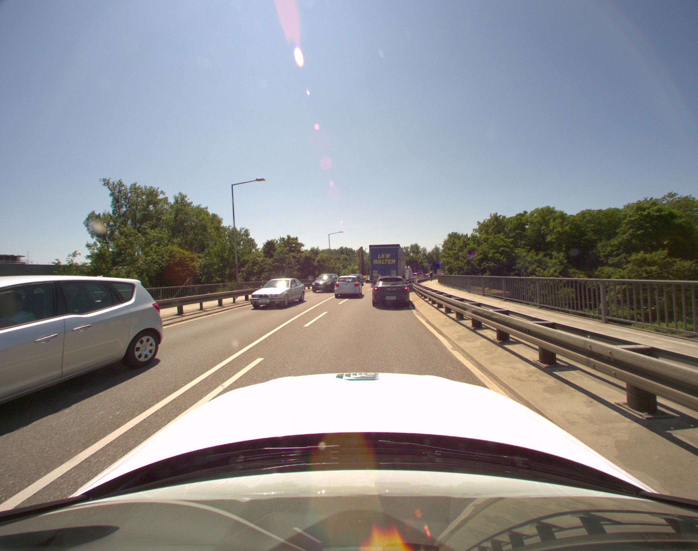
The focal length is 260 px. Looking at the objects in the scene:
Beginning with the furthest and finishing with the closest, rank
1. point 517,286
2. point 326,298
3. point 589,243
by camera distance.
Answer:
point 589,243
point 326,298
point 517,286

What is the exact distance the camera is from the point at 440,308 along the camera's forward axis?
9.88m

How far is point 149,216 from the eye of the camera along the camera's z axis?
2317 inches

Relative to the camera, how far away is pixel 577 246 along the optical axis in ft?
215

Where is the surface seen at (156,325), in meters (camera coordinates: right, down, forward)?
(-3.65, 0.94, 4.83)

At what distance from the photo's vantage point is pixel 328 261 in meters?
47.1

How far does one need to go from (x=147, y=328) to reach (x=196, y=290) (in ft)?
38.7

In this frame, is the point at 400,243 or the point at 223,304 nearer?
the point at 223,304

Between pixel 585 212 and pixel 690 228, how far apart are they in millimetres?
16908

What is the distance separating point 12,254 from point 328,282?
4215 inches

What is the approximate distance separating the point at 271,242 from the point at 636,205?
2851 inches

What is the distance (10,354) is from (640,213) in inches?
3127

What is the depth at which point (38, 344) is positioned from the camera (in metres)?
3.06

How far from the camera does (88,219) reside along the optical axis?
5785cm

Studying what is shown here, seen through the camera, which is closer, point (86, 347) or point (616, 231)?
point (86, 347)

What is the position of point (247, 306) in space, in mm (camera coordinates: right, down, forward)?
(-5316, 1585, 13109)

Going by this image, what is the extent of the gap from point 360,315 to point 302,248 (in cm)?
4155

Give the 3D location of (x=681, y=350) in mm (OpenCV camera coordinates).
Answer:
(34028, 7868, 27097)

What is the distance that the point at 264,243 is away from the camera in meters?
44.3

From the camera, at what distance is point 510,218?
2694 inches

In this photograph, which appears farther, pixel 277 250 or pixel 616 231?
pixel 616 231

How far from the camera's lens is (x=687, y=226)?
5229cm

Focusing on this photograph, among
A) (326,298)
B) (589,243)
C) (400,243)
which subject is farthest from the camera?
(589,243)
